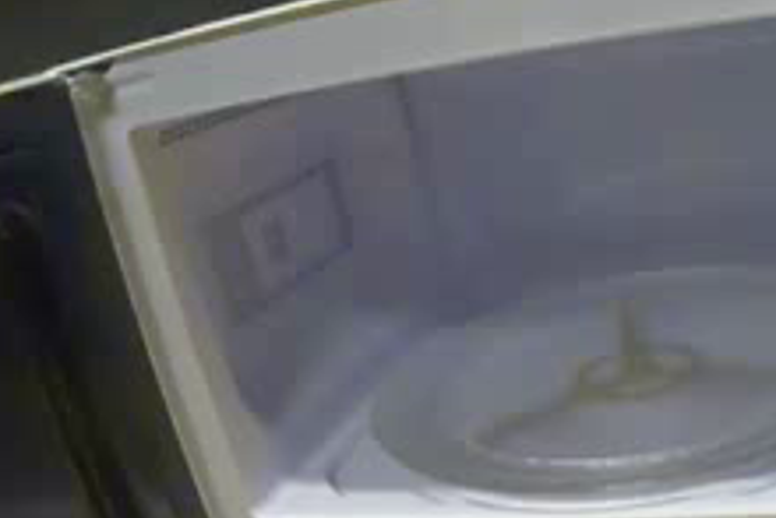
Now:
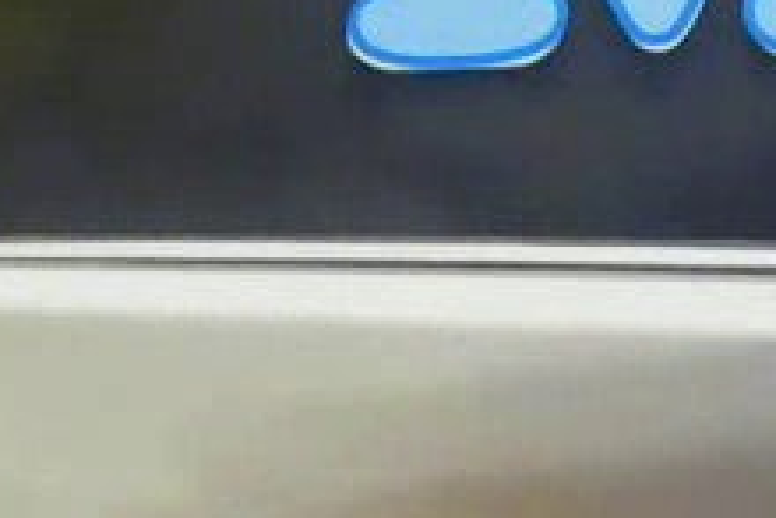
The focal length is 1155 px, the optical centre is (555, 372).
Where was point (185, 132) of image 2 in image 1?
out of view
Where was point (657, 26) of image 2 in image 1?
out of view
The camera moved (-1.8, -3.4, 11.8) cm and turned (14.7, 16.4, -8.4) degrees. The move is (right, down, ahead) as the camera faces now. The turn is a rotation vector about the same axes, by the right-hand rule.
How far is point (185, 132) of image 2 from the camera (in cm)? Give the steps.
In image 1: out of view, so can't triangulate
Estimated depth ≈ 55.9 cm
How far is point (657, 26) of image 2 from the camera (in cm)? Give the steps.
In image 1: out of view, so can't triangulate
Estimated depth ≈ 53.5 cm
